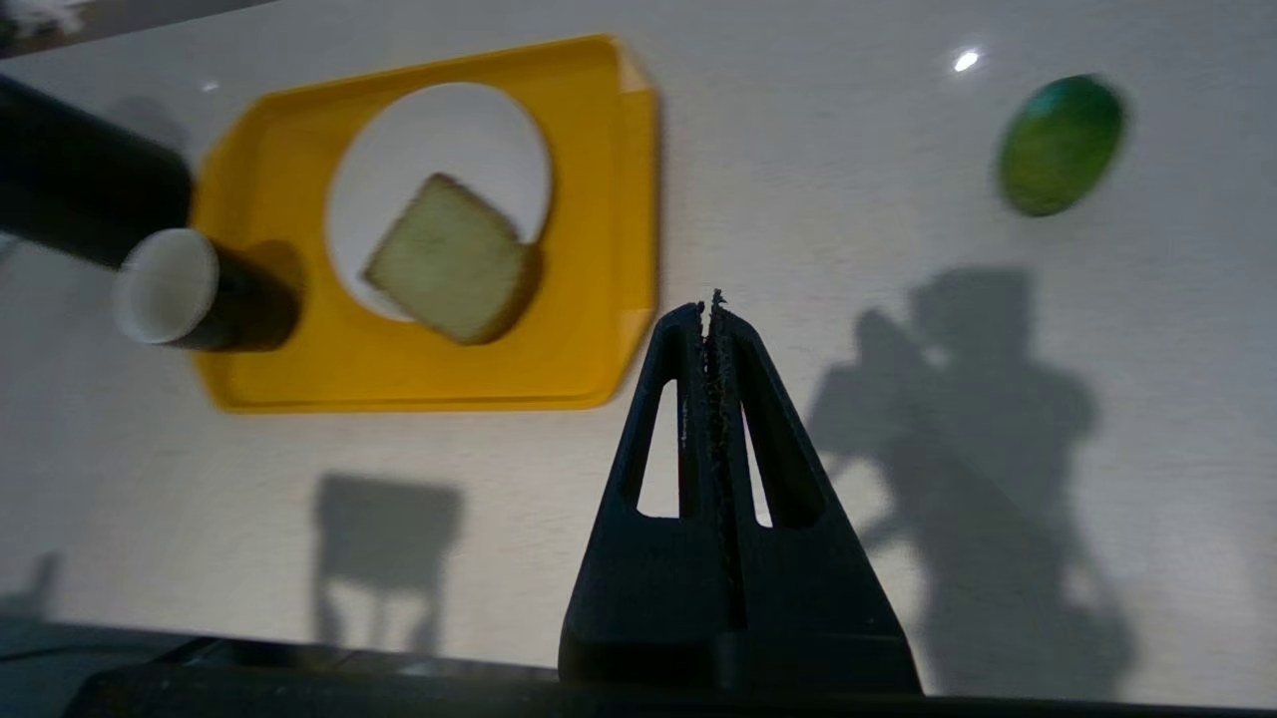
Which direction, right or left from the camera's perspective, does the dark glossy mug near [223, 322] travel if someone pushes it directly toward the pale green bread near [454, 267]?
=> right
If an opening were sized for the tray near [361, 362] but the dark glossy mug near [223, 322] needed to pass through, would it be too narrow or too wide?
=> too wide
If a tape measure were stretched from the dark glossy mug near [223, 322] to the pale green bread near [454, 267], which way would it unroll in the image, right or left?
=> right
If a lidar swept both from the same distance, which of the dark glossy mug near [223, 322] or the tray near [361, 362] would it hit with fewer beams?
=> the dark glossy mug
